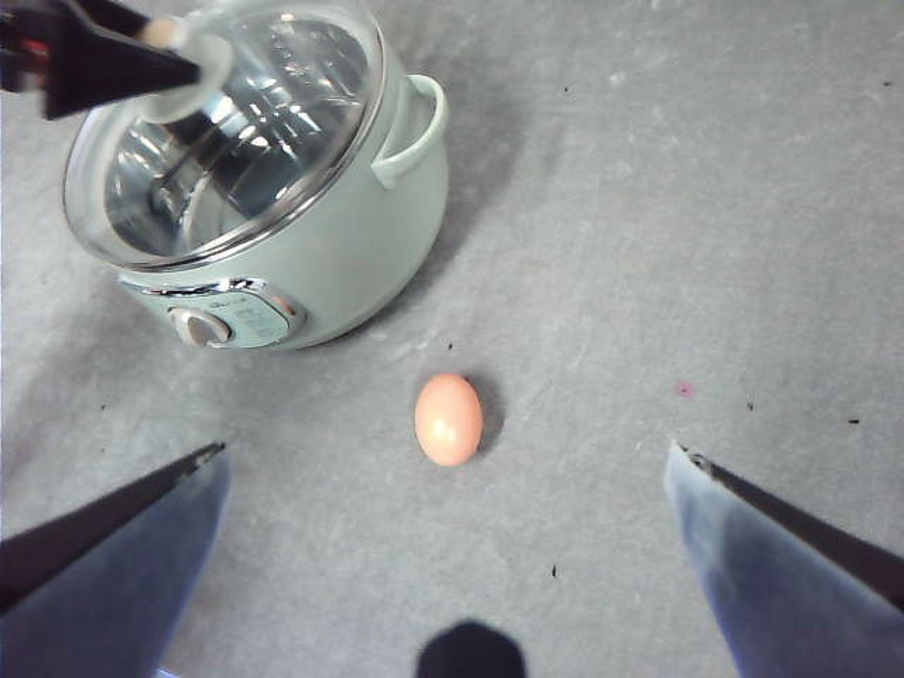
**Question:** Relative to the gripper's current aim, how far over and up or down is the lid? Give it in centimeters.
**Answer:** Move 20.9 centimeters to the left and 1.3 centimeters up.

**Question:** Where is the egg at pixel (447, 413) left-right relative to the gripper fingers, and how far? Give it in centimeters.
**Answer:** It comes to 0.9 centimeters to the left.

**Question:** I'm aiming for the knob: left or right from here?
**Answer:** Left, I think.

**Question:** Along the approach direction, how far must the gripper still advance to reach the egg at pixel (447, 413)? Give it in centimeters.
**Answer:** The egg at pixel (447, 413): 22.7 centimeters.

